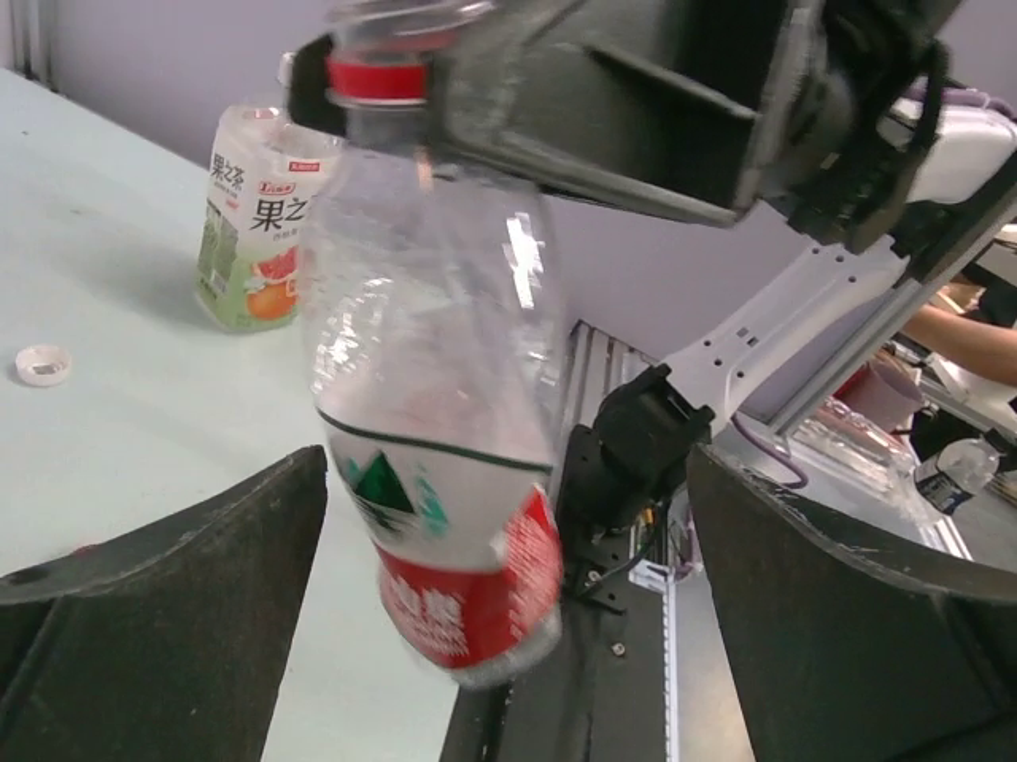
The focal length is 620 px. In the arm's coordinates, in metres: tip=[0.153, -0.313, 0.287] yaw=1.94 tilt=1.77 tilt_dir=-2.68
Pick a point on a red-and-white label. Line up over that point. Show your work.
Red-and-white label: pixel (461, 618)
Where the gripper would land: (506, 459)
Error right in the image ≈ 0.000 m
Error up in the image ≈ -0.027 m
Image right, in the arm's axes = (cos(yaw), sin(yaw)) = (cos(1.94), sin(1.94)) = (-0.361, 0.933)
Image up, in the arm's axes = (-sin(yaw), cos(yaw)) = (-0.933, -0.361)
Move = error right * image right + error up * image up = 0.000 * (-0.361, 0.933) + (-0.027) * (-0.933, -0.361) = (0.025, 0.010) m
Target = tip + move = (0.153, -0.313) + (0.025, 0.010) = (0.178, -0.303) m
Length of the move = sqrt(0.025^2 + 0.010^2) = 0.027 m
Lined up already (within 0.02 m)? 0.027 >= 0.02, so no
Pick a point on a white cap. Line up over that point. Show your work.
White cap: pixel (43, 364)
Where the gripper would land: (506, 459)
Error right in the image ≈ -0.242 m
Error up in the image ≈ 0.244 m
Image right, in the arm's axes = (cos(yaw), sin(yaw)) = (cos(1.94), sin(1.94)) = (-0.361, 0.933)
Image up, in the arm's axes = (-sin(yaw), cos(yaw)) = (-0.933, -0.361)
Move = error right * image right + error up * image up = -0.242 * (-0.361, 0.933) + 0.244 * (-0.933, -0.361) = (-0.140, -0.314) m
Target = tip + move = (0.153, -0.313) + (-0.140, -0.314) = (0.013, -0.627) m
Length of the move = sqrt((-0.140)^2 + (-0.314)^2) = 0.344 m
Lined up already (within 0.02 m)? 0.344 >= 0.02, so no
